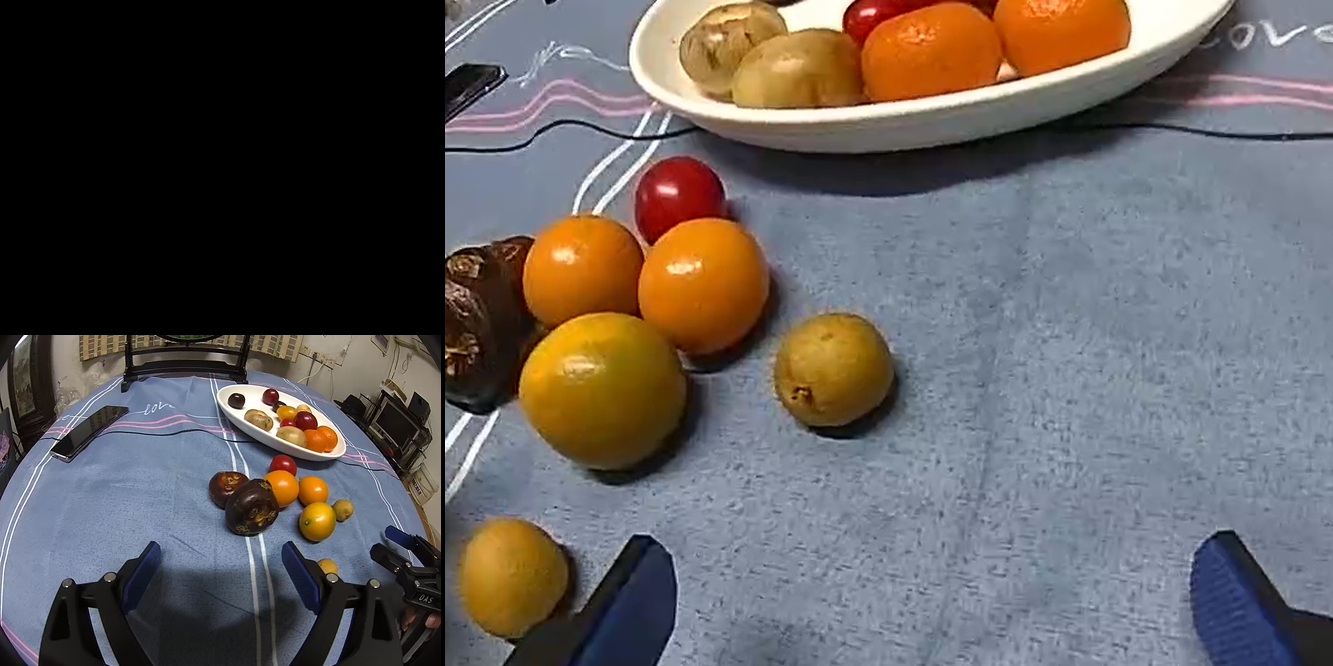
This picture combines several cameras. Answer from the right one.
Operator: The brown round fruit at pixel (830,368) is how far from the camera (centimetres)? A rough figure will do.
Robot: About 16 cm.
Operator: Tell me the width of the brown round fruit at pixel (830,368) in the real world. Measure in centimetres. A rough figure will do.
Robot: About 3 cm.
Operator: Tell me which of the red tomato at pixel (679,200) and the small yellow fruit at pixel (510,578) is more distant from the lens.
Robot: The red tomato.
